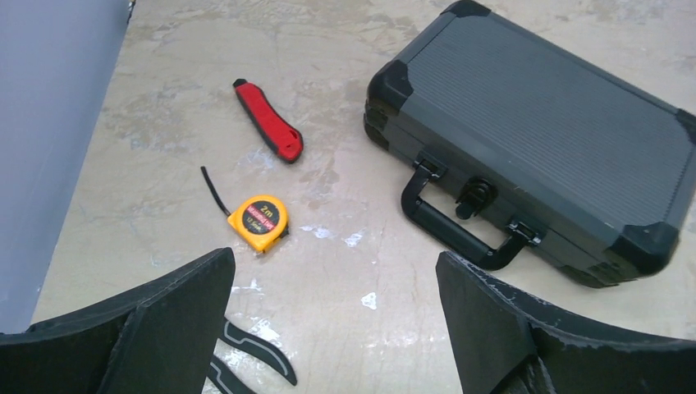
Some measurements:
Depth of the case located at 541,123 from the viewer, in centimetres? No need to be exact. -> It's 37 centimetres away.
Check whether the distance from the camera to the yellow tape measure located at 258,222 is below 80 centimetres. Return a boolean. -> True
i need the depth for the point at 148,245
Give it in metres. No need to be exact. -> About 0.39 metres.
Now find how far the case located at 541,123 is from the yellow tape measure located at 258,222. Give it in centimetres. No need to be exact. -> It's about 32 centimetres.
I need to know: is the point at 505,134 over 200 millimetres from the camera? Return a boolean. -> True
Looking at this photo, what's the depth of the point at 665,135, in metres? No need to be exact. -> About 0.37 metres from the camera.
